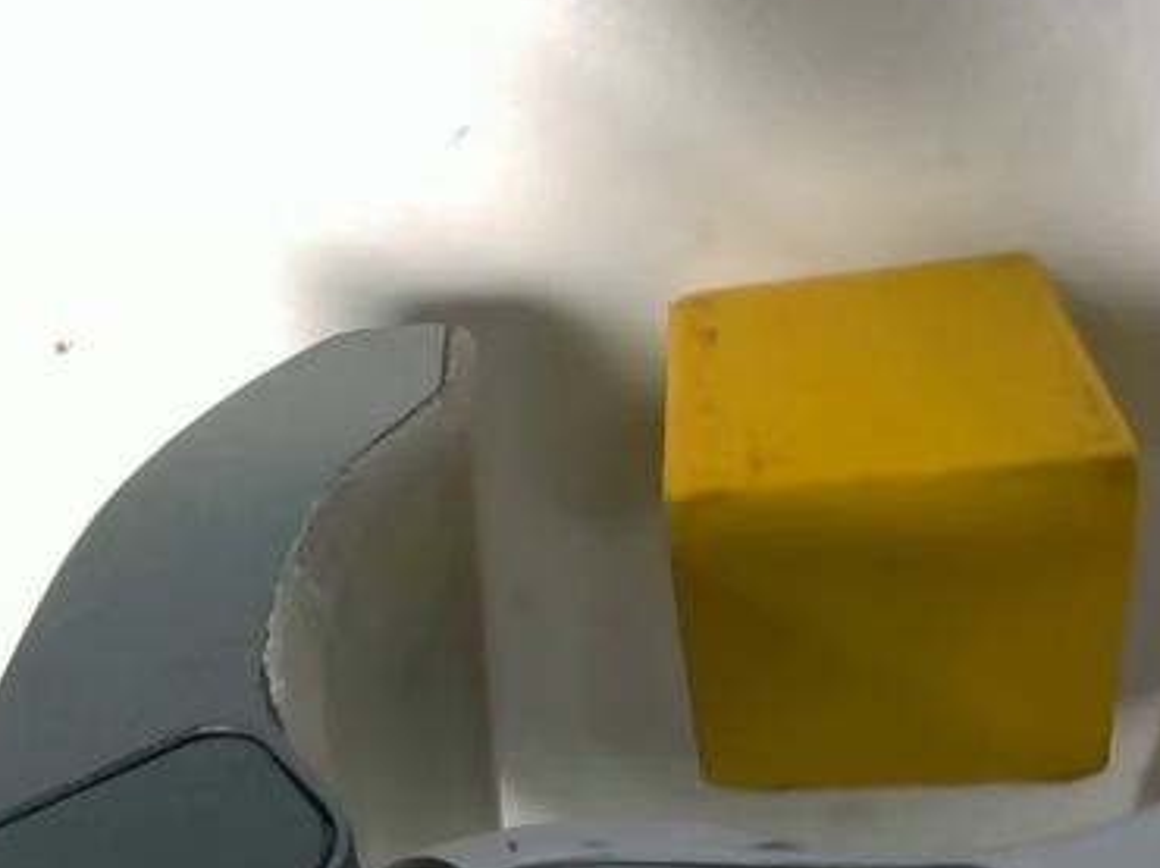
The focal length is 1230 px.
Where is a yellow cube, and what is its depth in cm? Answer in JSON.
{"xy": [898, 449], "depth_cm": 10.9}
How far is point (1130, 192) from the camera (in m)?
0.129
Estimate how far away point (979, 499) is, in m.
0.106
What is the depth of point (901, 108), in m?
0.128
